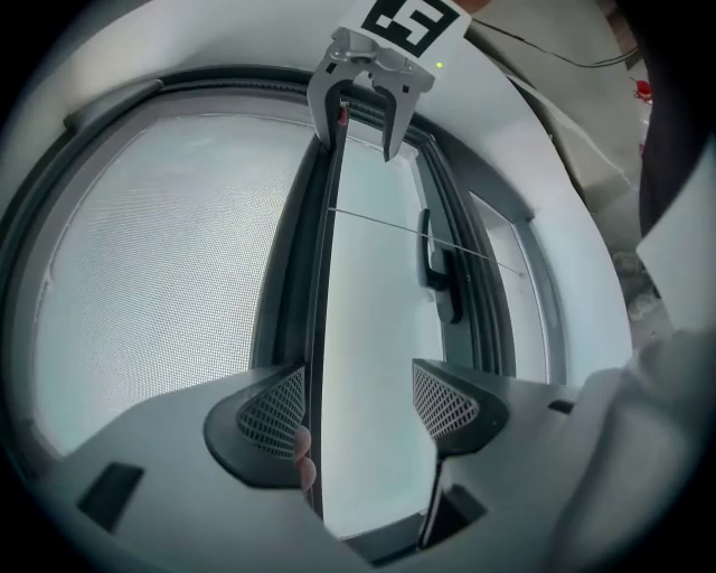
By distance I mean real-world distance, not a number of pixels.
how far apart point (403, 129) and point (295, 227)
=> ~0.171 m.
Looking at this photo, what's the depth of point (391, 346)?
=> ~0.205 m.
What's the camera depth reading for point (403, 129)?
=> ~0.149 m.
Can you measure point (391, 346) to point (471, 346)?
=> ~0.113 m.
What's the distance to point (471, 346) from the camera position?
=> ~0.198 m.
